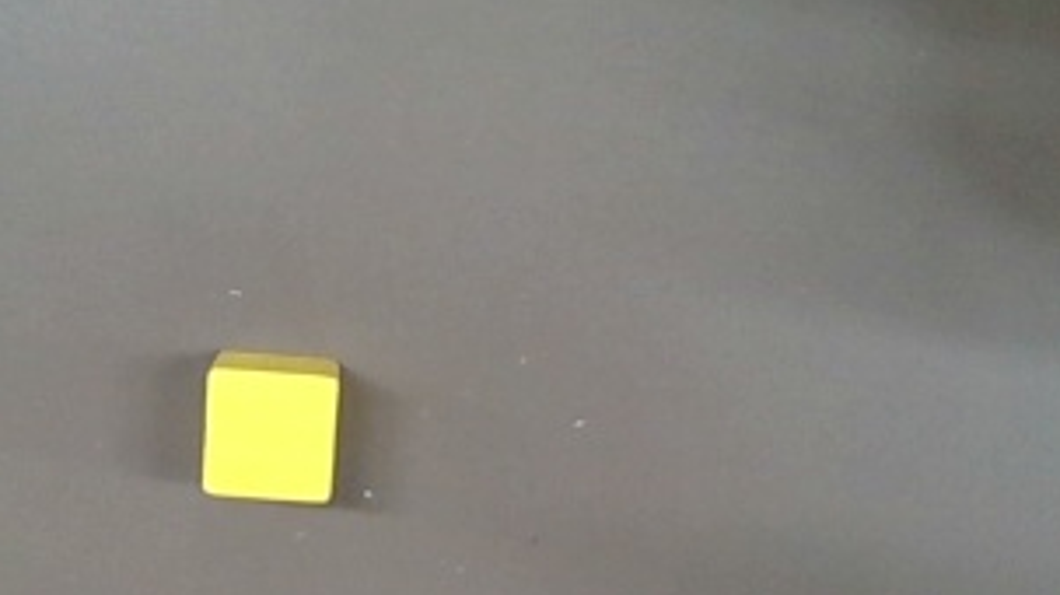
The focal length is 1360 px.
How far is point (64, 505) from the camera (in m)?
0.578
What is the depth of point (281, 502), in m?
0.574
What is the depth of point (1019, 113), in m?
0.531
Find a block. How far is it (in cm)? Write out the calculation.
Position in the image: (274, 432)
Opposite edges: (205, 425), (341, 432)
Span in the image = √((341 − 205)² + (432 − 425)²) = 136 px
Physical span ≈ 5.2 cm
Depth = focal length × physical span / span in the image = 1360 × 5.2 / 136 = 52.0 cm
